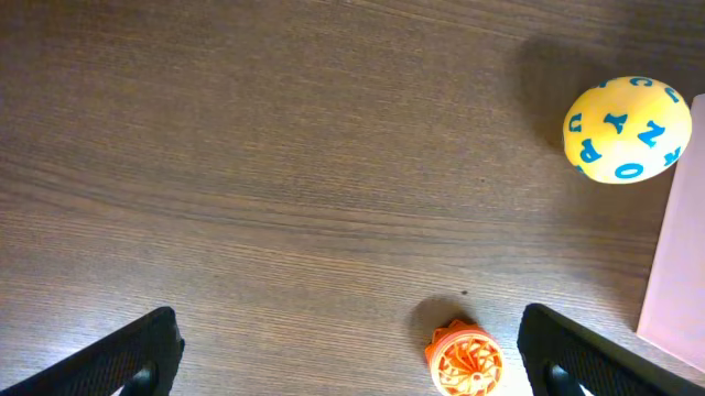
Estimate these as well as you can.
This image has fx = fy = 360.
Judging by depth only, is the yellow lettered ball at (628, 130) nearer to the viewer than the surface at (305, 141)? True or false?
true
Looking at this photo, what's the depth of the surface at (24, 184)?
9.8in
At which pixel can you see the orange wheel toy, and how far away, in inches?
(465, 360), 9.6in
